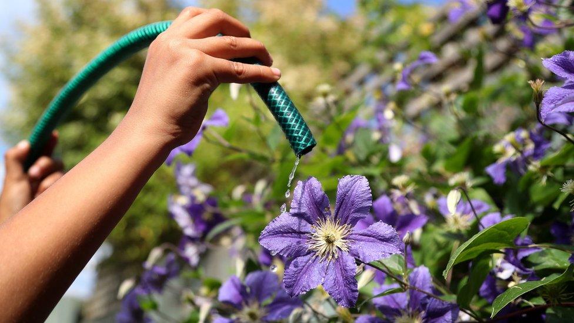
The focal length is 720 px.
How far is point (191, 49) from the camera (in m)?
0.590
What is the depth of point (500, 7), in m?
0.868
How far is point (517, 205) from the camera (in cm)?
77.7
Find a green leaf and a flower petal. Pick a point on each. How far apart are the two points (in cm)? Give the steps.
Green leaf: at (488, 241), depth: about 60.2 cm
Flower petal: at (374, 242), depth: about 58.7 cm
Difference across the image: about 9.6 cm
Depth difference = 60.2 - 58.7 = 1.5 cm
Total distance = sqrt(difference across the image^2 + depth difference^2) = sqrt(9.6^2 + 1.5^2) = 9.7 cm
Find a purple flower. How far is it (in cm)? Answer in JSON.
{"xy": [329, 239], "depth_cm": 60.5}
